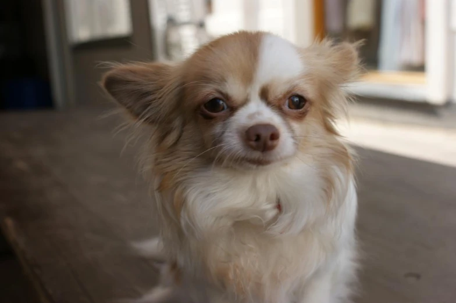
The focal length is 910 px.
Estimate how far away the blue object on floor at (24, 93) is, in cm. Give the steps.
Edges: (2, 94), (50, 91)
Physical size ≈ 15.0 cm
Size in the image = √((50 − 2)² + (94 − 91)²) = 48 px
Distance from the camera = focal length × physical size / size in the image = 910 × 15.0 / 48 = 284.4 cm
